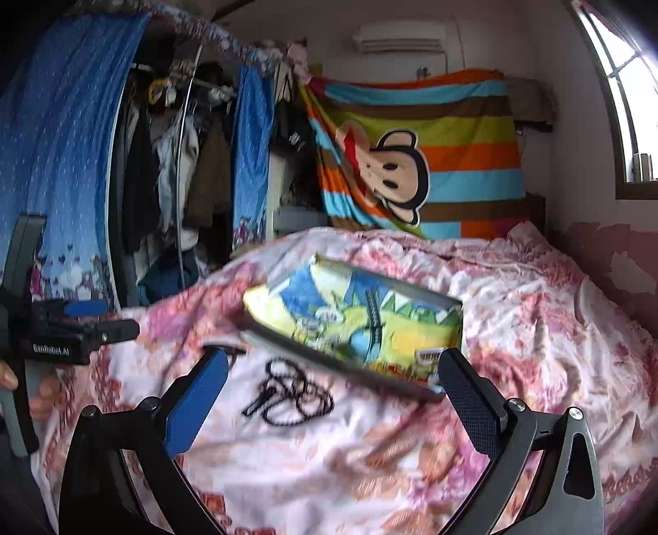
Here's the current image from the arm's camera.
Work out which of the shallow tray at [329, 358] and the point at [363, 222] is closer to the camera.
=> the shallow tray at [329, 358]
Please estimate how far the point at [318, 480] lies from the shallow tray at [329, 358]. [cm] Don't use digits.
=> nineteen centimetres
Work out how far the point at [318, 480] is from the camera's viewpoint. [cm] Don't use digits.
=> eighteen centimetres
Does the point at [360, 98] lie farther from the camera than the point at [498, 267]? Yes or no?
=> yes
